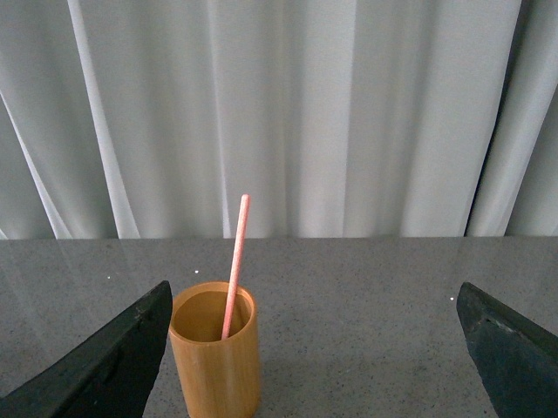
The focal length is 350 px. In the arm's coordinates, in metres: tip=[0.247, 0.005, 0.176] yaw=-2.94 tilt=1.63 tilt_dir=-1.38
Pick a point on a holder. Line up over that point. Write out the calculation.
Holder: at (215, 348)
Spot straight below the gripper: below the picture
Error right in the picture ≈ -0.065 m
Error up in the picture ≈ 0.125 m
Picture right, in the arm's axes = (cos(yaw), sin(yaw)) = (cos(-2.94), sin(-2.94)) = (-0.980, -0.200)
Picture up, in the arm's axes = (-sin(yaw), cos(yaw)) = (0.200, -0.980)
Move = error right × picture right + error up × picture up = -0.065 × (-0.980, -0.200) + 0.125 × (0.200, -0.980) = (0.089, -0.110) m
Goal = tip + move = (0.247, 0.005) + (0.089, -0.110) = (0.336, -0.105) m
Distance to move = √(0.089² + (-0.110)²) = 0.141 m
Lined up already (within 0.02 m)? 0.141 ≥ 0.02, so no
